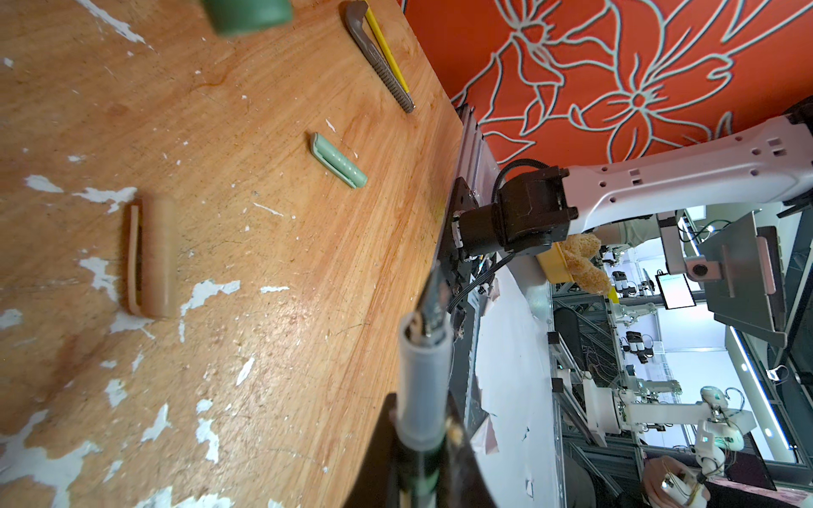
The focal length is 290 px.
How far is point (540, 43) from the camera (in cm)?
49.7
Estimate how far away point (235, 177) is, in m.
0.184
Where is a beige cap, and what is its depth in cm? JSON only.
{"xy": [151, 257], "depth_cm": 13.6}
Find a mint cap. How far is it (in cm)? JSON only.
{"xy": [339, 167], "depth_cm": 25.0}
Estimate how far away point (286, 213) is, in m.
0.208
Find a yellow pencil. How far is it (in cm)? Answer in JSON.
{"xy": [386, 49], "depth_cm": 35.7}
